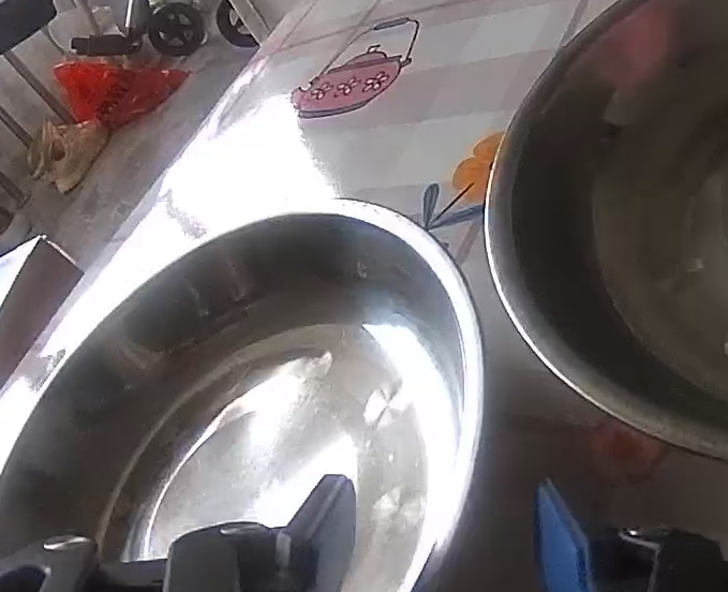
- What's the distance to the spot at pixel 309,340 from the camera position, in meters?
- That's 0.257 meters.
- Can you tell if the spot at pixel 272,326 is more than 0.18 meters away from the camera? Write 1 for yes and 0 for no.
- 1
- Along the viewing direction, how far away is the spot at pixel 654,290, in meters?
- It's roughly 0.203 meters from the lens.
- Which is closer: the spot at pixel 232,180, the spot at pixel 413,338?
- The spot at pixel 413,338 is in front.
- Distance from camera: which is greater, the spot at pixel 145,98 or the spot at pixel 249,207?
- The spot at pixel 145,98 is farther.
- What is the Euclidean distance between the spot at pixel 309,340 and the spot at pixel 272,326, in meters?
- roughly 0.015 meters
